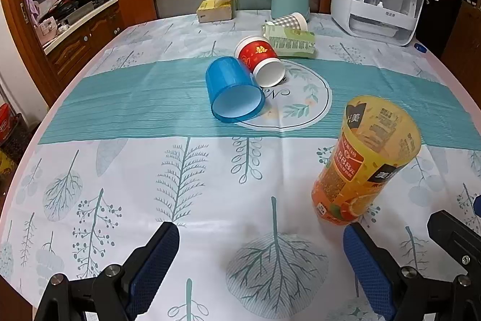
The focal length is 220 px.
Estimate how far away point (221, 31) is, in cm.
50.0
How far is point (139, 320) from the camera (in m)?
0.16
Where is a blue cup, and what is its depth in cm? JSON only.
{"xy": [236, 98], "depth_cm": 27.9}
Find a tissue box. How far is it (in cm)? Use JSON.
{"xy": [216, 9], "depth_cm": 52.0}
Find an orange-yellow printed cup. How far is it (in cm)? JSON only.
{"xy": [379, 139], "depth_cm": 17.6}
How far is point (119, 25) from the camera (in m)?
1.38
